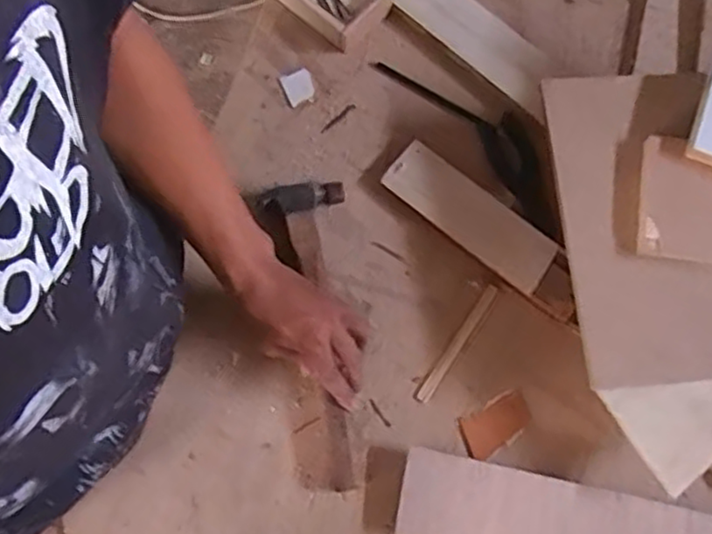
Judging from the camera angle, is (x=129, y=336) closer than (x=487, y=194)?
Yes

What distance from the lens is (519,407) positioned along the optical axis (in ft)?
2.266

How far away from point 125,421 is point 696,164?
562mm

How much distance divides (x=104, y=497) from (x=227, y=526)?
0.386 feet

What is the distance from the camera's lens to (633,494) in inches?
25.81

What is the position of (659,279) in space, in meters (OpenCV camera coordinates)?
(0.281, 0.011, 0.640)

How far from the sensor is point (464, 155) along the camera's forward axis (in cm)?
75.3

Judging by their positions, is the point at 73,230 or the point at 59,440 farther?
the point at 59,440

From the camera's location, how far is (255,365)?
2.285 ft

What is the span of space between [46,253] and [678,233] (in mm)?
535

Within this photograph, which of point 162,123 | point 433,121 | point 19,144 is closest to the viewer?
point 19,144

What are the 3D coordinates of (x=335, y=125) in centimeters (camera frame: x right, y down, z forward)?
(-2.3, -15.7, 76.2)

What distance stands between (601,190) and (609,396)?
193 mm

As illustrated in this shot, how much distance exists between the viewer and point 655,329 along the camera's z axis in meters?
0.637

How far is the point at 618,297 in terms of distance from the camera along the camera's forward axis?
2.112 feet

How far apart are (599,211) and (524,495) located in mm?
275

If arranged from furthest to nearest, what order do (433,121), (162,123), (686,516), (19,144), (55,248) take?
(433,121) > (686,516) > (162,123) > (55,248) > (19,144)

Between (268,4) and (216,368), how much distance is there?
1.383 ft

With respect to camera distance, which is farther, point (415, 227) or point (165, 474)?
point (415, 227)

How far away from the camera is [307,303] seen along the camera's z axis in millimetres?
626

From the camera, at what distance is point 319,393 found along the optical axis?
691mm

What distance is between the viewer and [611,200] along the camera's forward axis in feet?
2.143

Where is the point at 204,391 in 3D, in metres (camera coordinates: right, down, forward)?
(-0.149, 0.123, 0.690)
